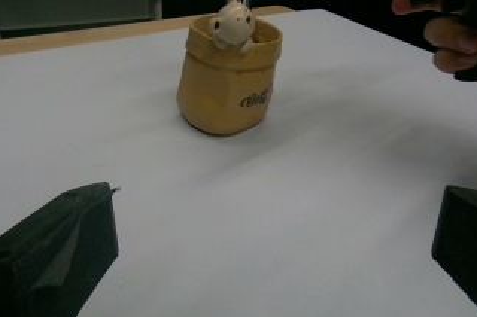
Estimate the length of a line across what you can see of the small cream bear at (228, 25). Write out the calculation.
Actual size ≈ 3.0 cm
Edges: (209, 23), (253, 28)
Size in pixels = √((253 − 209)² + (28 − 23)²) = 44 px
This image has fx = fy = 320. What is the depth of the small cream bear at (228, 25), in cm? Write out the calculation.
Depth = focal length × actual size / size in pixels = 320 × 3.0 / 44 = 21.8 cm
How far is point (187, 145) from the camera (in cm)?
26.3
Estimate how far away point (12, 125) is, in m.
0.251
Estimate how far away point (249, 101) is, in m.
0.263
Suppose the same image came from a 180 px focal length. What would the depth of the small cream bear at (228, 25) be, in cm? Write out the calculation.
Depth = focal length × actual size / size in pixels = 180 × 3.0 / 44 = 12.3 cm
